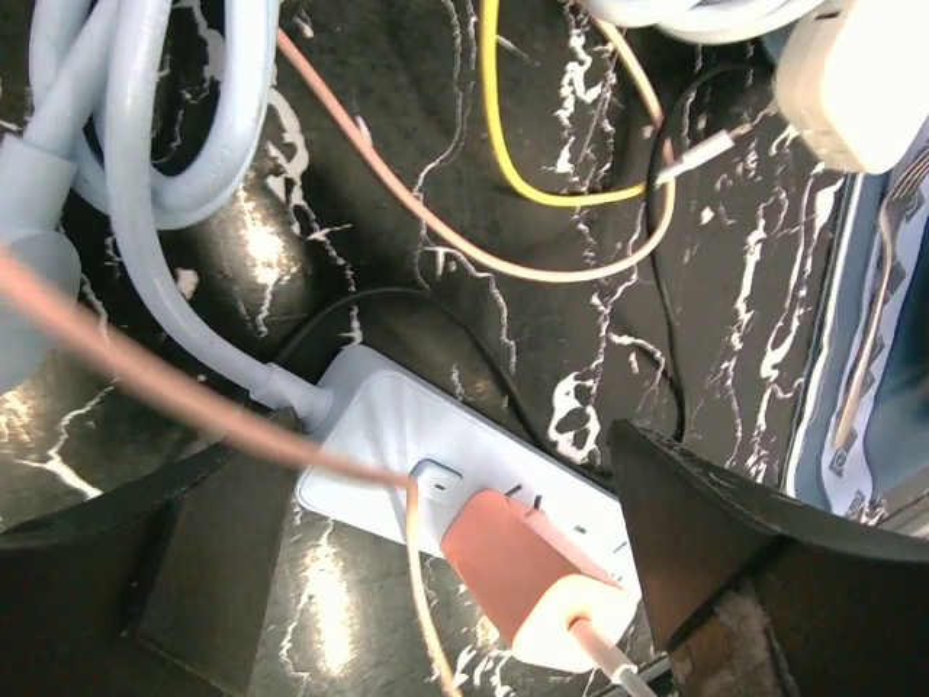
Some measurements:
Operator: Distance from the end of the fingers to the white adapter at column 852, row 93, please. Answer in a sentence.
Robot: Right now, the white adapter at column 852, row 93 is 15.3 cm from the gripper tips.
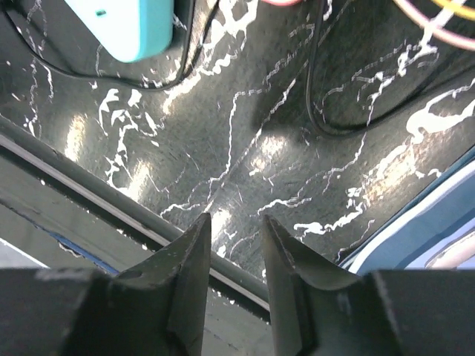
Operator: Distance from the end of the fingers to the teal power strip, please. Answer in a sentence.
Robot: Right now, the teal power strip is 11.0 cm from the gripper tips.
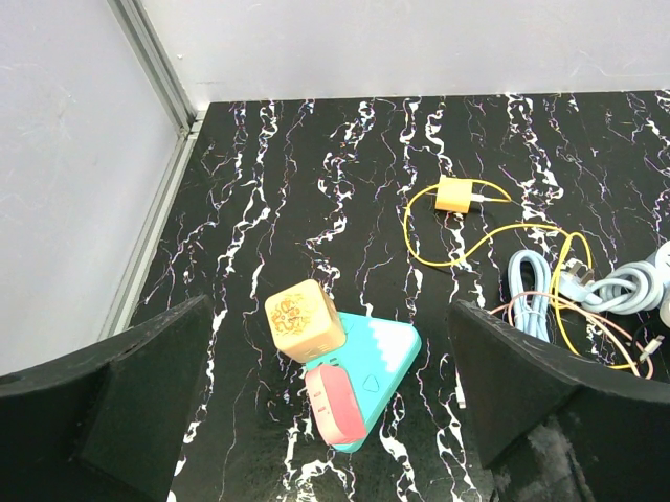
Operator: Distance from the end of the fingers to the light-blue power strip, please. Answer in a sentence.
Robot: Right now, the light-blue power strip is 26.4 cm from the gripper tips.
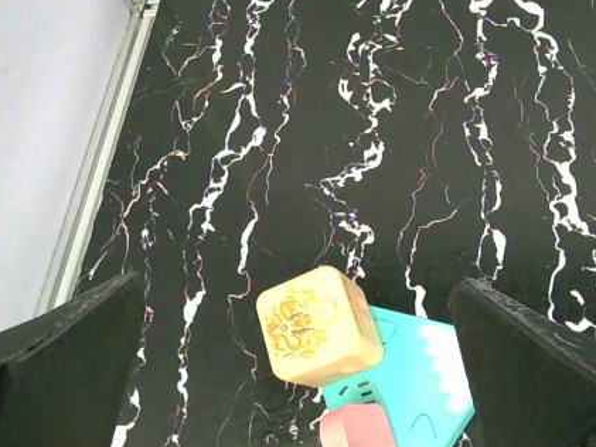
Operator: Distance from the end of the fingers to the pale blue power strip, please. Answer in a sentence.
Robot: Right now, the pale blue power strip is 22.3 cm from the gripper tips.
